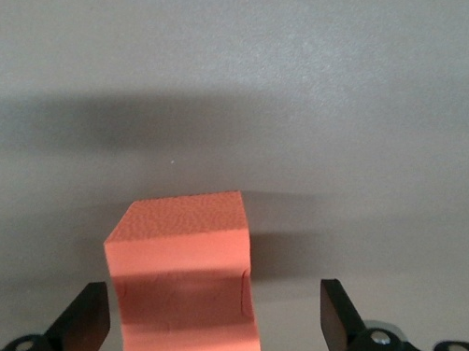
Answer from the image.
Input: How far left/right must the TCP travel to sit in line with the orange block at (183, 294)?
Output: left by 1.1 centimeters
